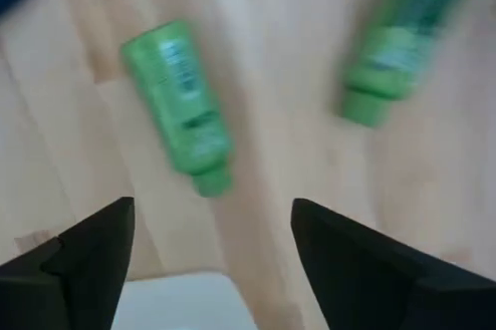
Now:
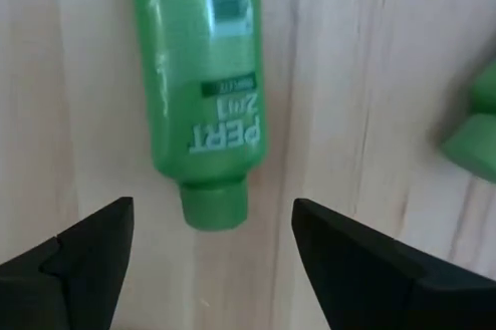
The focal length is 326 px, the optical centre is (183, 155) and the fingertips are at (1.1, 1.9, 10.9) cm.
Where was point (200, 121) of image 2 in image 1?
[189, 141]
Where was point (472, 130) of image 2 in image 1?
[355, 104]
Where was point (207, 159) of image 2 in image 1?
[200, 159]
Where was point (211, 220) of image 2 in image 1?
[212, 190]
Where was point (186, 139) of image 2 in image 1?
[185, 151]
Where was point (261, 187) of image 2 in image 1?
[237, 161]
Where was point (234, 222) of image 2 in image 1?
[226, 187]
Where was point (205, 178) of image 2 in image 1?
[203, 168]
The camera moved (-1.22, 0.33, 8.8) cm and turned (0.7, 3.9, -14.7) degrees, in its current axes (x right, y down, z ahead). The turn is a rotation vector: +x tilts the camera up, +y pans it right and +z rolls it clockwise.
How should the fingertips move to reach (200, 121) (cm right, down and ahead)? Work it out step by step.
In image 1: (189, 141)
Lens distortion: small
Without the rotation = (189, 141) rotated by (-0.7, -3.9, 14.7) degrees = (170, 144)
Parallax in x = 170 - 200 = -30 px
Pixels from centre = 170 - 183 = -13 px
Depth = (focal length * move right - pixels from centre * move ahead) / parallax = (326 * (-1.22) - (-13) * 8.8) / (-30) = (-397.72 - (-114.4)) / (-30) = -283.32 / (-30) = 9.4 cm
Right of the camera = (x - centre x) * depth / focal length = (200 - 183) * 9.4 / 326 = 0.5 cm
Down from the camera = (y - centre y) * depth / focal length = (121 - 155) * 9.4 / 326 = -1.0 cm
From the fingertips = (right, down, depth) - fingertips = (0.5, -1.0, 9.4) - (1.1, 1.9, 10.9) = (-0.6, -2.9, -1.5) cm
Would closing now pinch that exact spot? no
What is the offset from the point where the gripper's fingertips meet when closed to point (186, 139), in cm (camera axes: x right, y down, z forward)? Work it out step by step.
In image 1: (185, 151)
Lens distortion: small
Without the rotation = (185, 151) rotated by (-0.7, -3.9, 14.7) degrees = (163, 153)
Parallax in x = 163 - 186 = -23 px
Pixels from centre = 163 - 183 = -20 px
Depth = (focal length * move right - pixels from centre * move ahead) / parallax = (326 * (-1.22) - (-20) * 8.8) / (-23) = (-397.72 - (-176)) / (-23) = -221.72 / (-23) = 9.6 cm
Right of the camera = (x - centre x) * depth / focal length = (186 - 183) * 9.6 / 326 = 0.1 cm
Down from the camera = (y - centre y) * depth / focal length = (139 - 155) * 9.6 / 326 = -0.5 cm
From the fingertips = (right, down, depth) - fingertips = (0.1, -0.5, 9.6) - (1.1, 1.9, 10.9) = (-1.0, -2.4, -1.3) cm
Would closing now pinch that exact spot? no
